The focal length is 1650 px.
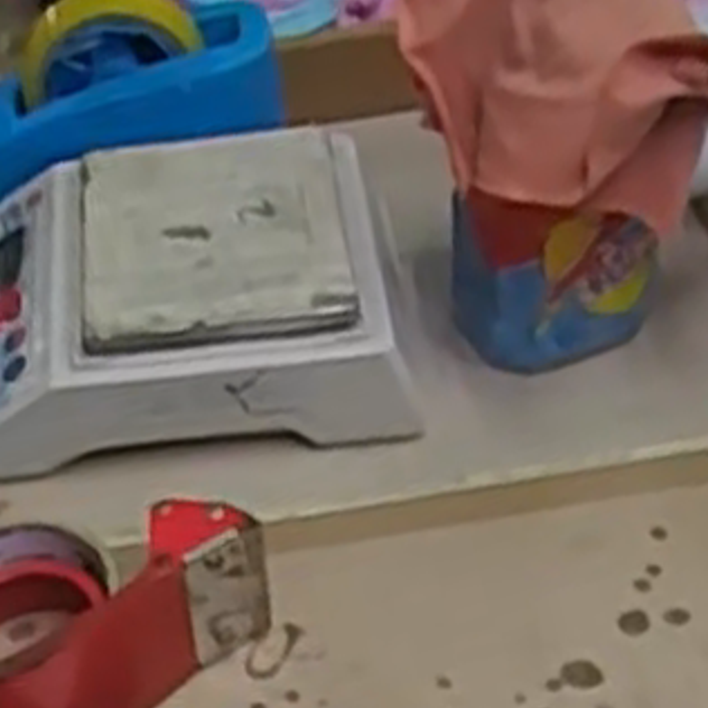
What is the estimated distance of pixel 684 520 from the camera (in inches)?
29.20

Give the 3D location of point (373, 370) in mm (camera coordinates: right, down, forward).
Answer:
(9, 8, 755)

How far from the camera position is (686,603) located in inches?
27.73

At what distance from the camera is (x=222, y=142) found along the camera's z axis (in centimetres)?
84.5

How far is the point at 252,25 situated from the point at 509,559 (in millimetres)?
328

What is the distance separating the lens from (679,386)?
0.81 meters

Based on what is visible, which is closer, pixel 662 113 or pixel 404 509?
pixel 662 113

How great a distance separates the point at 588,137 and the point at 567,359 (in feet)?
0.54

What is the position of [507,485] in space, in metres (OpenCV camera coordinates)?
(0.071, 0.061, 0.767)

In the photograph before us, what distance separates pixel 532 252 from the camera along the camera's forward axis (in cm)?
77.1

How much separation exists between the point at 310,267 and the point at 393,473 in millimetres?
104

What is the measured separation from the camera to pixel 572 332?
0.81 m

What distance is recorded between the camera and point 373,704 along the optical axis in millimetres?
670

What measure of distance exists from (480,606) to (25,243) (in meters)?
0.31

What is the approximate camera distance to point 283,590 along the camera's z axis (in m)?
0.71

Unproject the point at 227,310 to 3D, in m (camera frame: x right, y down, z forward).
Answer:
(-0.057, -0.020, 0.744)

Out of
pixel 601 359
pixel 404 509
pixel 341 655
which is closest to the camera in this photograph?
pixel 341 655

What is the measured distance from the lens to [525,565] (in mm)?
724

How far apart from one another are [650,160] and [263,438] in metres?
0.22

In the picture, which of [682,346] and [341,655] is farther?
[682,346]

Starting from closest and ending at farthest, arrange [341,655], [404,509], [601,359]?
[341,655], [404,509], [601,359]

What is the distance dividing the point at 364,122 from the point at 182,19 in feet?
0.48

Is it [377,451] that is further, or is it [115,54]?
[115,54]
